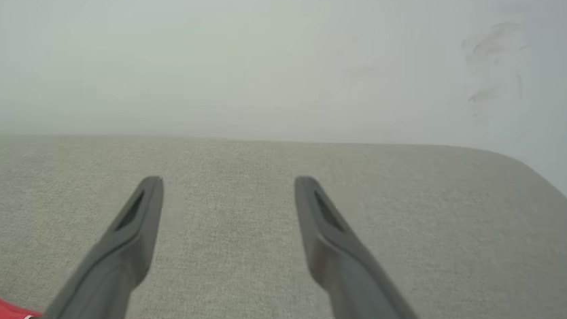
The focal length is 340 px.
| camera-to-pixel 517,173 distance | 48.0 centimeters |
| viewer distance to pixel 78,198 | 35.5 centimeters |
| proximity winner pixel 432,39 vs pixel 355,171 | pixel 355,171 |
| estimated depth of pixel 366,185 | 41.8 centimeters |
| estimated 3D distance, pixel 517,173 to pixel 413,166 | 13.6 centimeters |
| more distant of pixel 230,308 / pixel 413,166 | pixel 413,166 |
